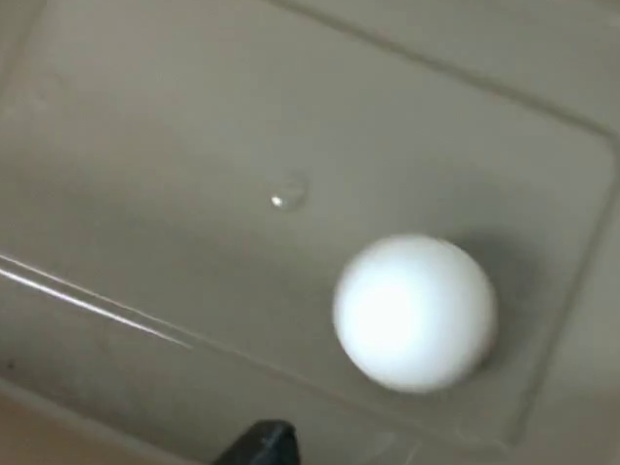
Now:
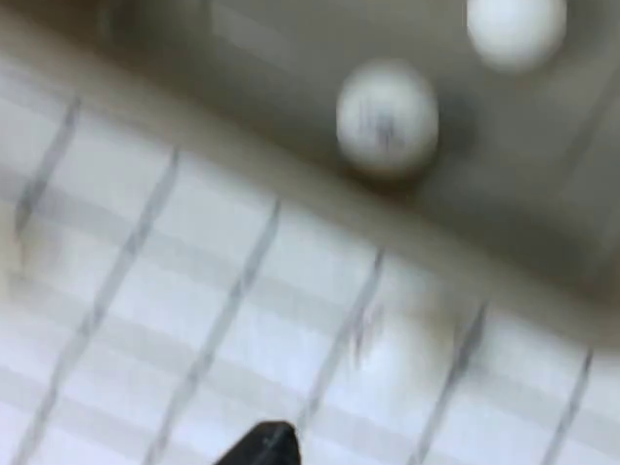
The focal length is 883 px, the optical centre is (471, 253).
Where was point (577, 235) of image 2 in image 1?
out of view
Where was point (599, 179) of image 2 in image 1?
[584, 456]
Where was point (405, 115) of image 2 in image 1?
hidden
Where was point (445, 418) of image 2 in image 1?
out of view
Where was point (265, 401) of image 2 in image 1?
out of view
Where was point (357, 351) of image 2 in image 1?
out of view
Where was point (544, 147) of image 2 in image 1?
[494, 415]
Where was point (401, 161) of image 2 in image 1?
out of view
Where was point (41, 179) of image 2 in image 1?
out of view
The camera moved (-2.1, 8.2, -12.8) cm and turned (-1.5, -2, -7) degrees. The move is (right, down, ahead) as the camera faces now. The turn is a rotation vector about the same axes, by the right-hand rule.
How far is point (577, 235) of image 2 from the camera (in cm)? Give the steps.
Same point in image 1: out of view, so can't triangulate
Estimated depth ≈ 35.9 cm
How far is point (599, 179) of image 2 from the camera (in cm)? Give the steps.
Same point in image 1: (584, 456)
Lens distortion: small
Without the rotation = (584, 456) rotated by (1.5, 2, 7) degrees = (590, 447)
Disparity in y = 447 - 179 = 268 px
Pixels from centre = 447 - 253 = 194 px
Depth = (focal length * move down - pixels from centre * move ahead) / disparity = (883 * 8.2 - 194 * (-12.8)) / 268 = (7240.6 - (-2483.2)) / 268 = 9723.8 / 268 = 36.3 cm
